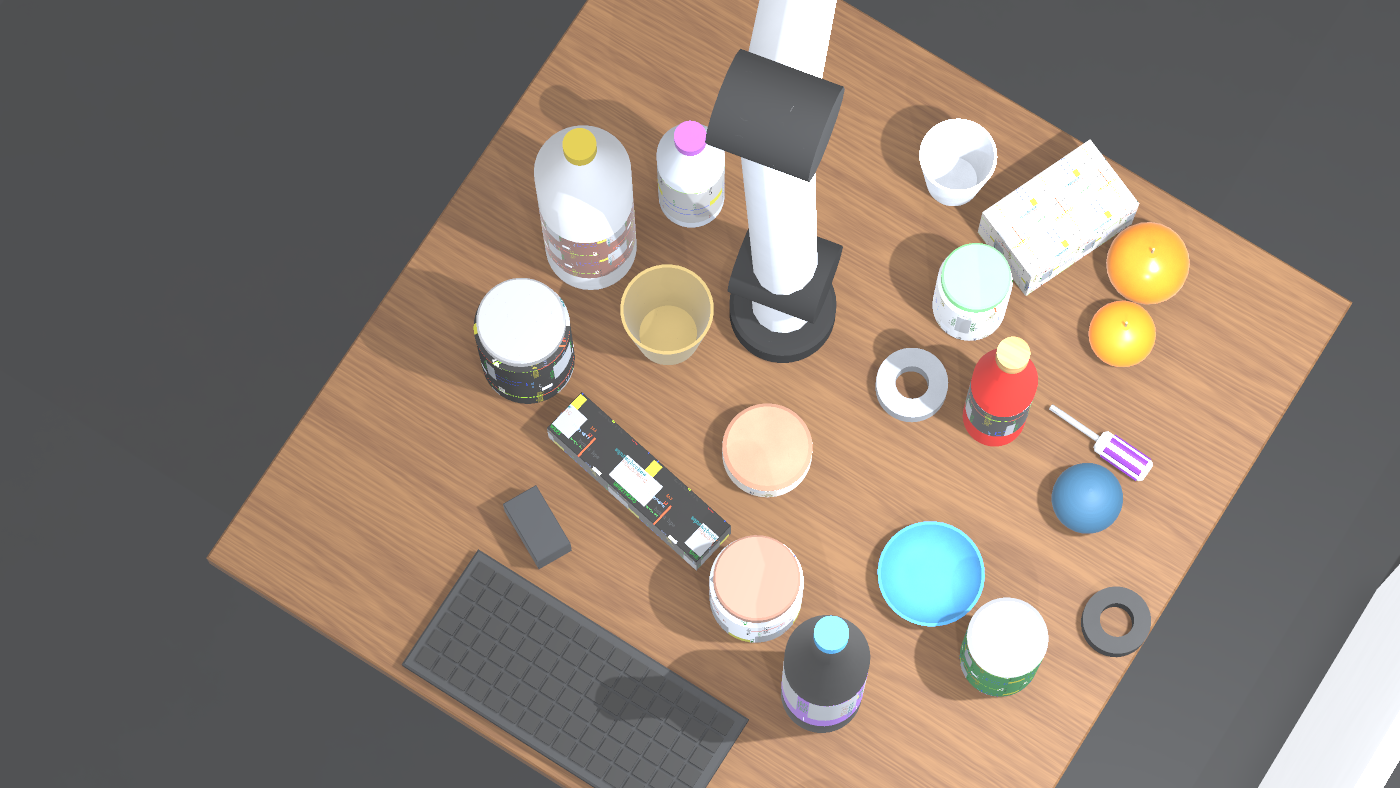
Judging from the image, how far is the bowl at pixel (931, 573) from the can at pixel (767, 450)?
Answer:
0.19 meters
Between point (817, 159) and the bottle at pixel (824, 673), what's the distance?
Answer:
0.58 meters
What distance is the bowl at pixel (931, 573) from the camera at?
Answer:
3.40 meters
